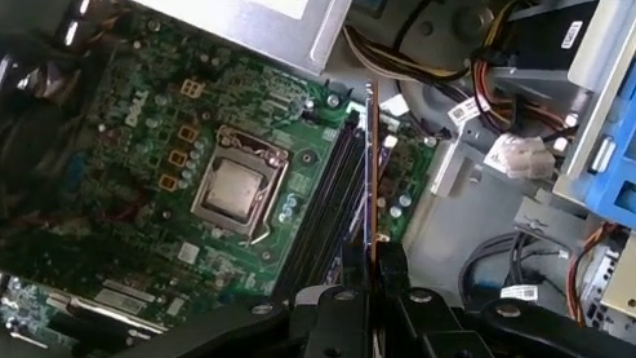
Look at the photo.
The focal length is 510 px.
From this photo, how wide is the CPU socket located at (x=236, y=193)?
5 centimetres
